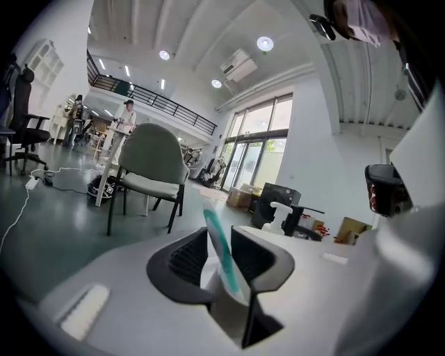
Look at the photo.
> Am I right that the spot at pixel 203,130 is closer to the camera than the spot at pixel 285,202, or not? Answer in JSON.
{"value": false}
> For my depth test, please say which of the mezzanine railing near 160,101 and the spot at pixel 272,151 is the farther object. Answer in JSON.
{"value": "mezzanine railing near 160,101"}
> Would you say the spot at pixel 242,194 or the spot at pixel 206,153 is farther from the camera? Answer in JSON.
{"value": "spot at pixel 206,153"}
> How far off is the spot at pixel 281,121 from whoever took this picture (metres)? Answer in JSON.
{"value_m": 3.22}
